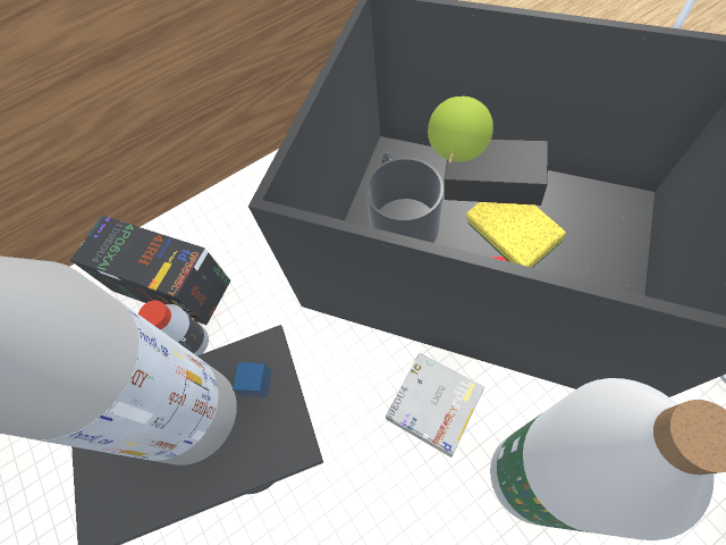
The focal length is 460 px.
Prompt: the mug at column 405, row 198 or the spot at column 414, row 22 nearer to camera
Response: The spot at column 414, row 22.

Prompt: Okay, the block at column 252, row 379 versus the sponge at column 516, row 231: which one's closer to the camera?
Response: The block.

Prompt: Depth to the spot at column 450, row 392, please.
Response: 49.6 cm.

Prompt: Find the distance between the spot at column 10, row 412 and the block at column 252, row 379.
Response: 18.1 cm.

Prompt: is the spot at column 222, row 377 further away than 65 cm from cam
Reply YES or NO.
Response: NO.

